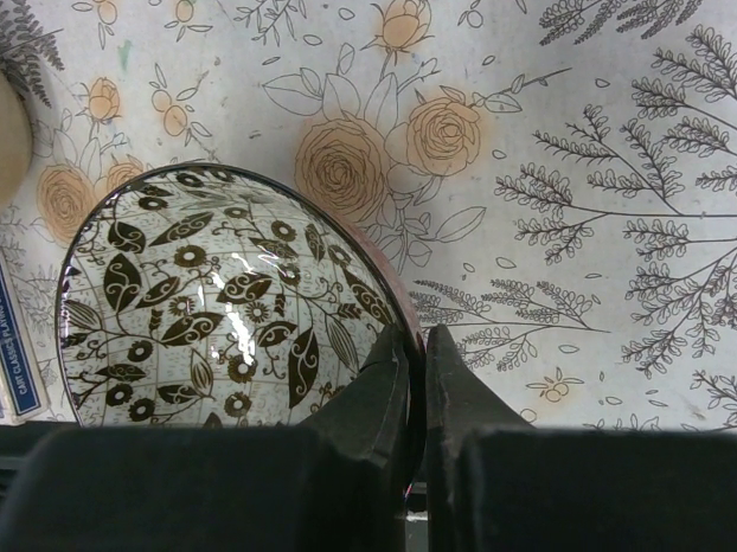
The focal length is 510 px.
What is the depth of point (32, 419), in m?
0.288
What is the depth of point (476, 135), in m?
0.170
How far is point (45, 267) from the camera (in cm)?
25.5
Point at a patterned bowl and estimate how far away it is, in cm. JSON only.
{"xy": [230, 300], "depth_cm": 18.2}
